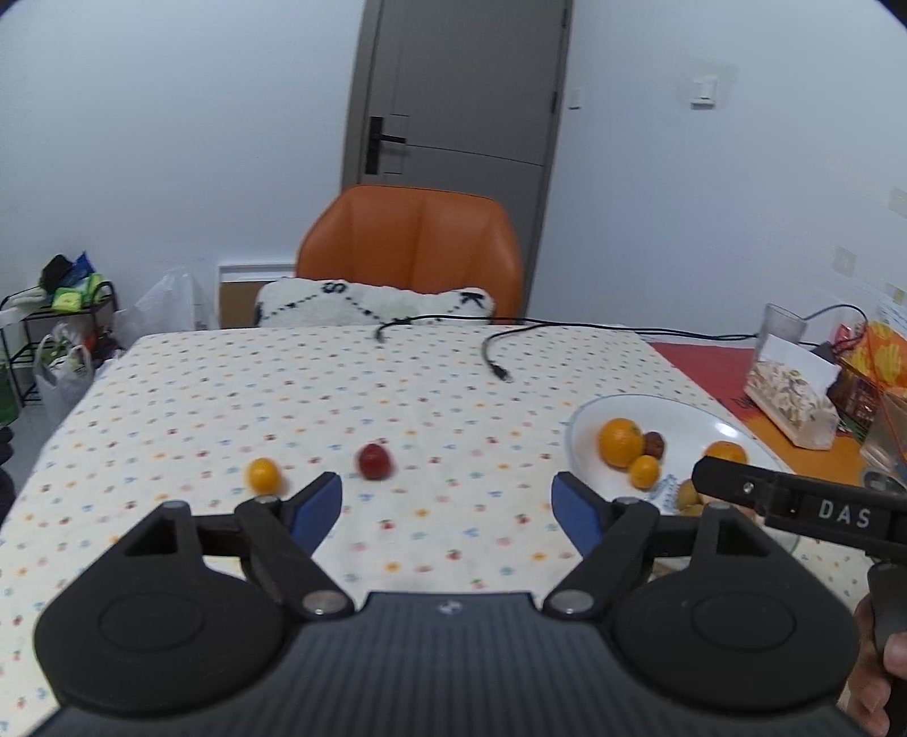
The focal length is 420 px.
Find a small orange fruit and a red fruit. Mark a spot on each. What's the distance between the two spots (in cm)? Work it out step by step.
Small orange fruit: pixel (622, 441), depth ≈ 30.2 cm
Red fruit: pixel (373, 459), depth ≈ 28.0 cm
Gap across the image ≈ 18.4 cm
Depth gap = 30.2 − 28.0 = 2.2 cm
Distance = √(gap across the image² + depth gap²) = √(18.4² + 2.2²) = 18.5 cm
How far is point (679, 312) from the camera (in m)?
1.080
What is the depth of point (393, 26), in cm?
120.2
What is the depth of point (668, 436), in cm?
34.6
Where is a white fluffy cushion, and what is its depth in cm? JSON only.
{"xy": [288, 303], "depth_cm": 77.3}
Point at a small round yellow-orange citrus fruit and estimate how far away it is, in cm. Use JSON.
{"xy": [262, 474], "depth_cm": 24.7}
